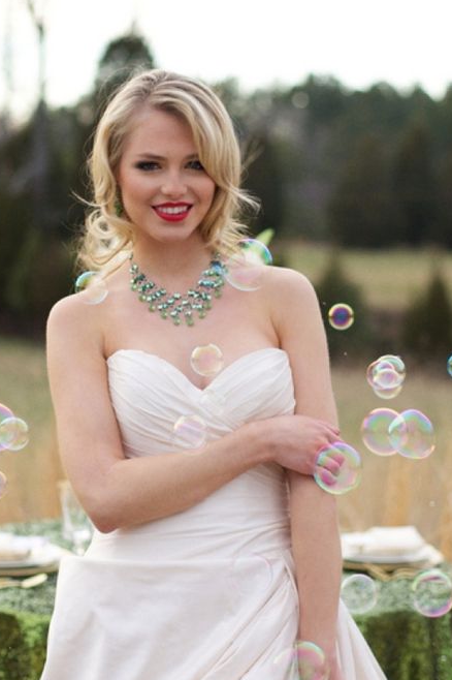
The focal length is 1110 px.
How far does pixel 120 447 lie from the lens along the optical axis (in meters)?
2.32

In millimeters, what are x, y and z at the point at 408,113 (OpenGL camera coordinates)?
(2601, 3237, -15838)

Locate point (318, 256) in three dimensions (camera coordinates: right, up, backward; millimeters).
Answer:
(1302, 1173, -15647)

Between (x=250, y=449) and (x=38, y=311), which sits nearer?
(x=250, y=449)

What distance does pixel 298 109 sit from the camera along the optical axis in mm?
15323

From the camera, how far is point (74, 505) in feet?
10.1

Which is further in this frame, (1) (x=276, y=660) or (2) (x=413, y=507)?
(2) (x=413, y=507)

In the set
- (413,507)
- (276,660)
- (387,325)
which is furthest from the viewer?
(387,325)

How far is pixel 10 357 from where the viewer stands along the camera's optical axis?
1550cm

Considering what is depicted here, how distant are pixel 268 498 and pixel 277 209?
41.0ft

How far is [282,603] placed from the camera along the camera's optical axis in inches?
86.7

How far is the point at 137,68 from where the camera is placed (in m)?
2.67

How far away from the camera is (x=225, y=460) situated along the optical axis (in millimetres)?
2194

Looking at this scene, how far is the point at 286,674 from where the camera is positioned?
84.4 inches

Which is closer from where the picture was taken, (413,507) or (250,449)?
(250,449)

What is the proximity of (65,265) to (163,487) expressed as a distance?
39.8ft

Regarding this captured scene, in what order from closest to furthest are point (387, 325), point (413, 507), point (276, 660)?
1. point (276, 660)
2. point (413, 507)
3. point (387, 325)

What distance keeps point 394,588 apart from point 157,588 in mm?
1144

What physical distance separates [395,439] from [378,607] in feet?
1.64

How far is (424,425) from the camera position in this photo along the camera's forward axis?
2799 mm

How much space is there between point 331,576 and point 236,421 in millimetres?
365

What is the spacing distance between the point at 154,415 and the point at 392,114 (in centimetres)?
1415

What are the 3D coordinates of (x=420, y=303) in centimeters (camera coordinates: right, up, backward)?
(243, 46, -1392)
